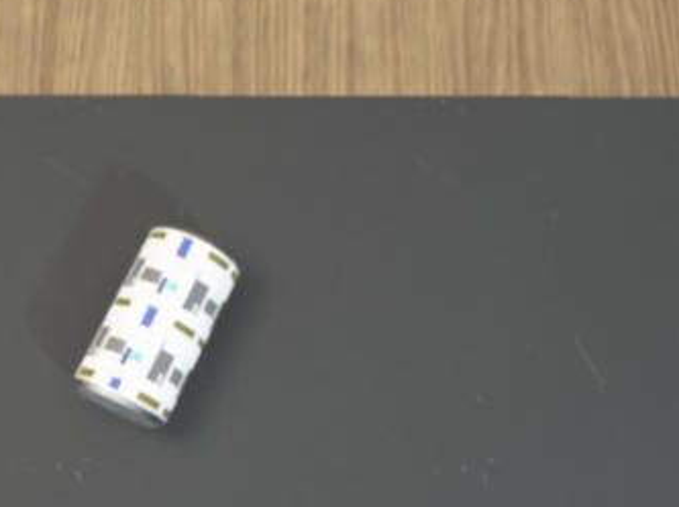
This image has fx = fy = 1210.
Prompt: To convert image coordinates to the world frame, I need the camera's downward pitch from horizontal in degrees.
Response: 71 degrees

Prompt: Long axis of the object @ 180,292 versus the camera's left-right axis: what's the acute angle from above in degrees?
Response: 66 degrees

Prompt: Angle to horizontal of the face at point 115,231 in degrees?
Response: 0 degrees

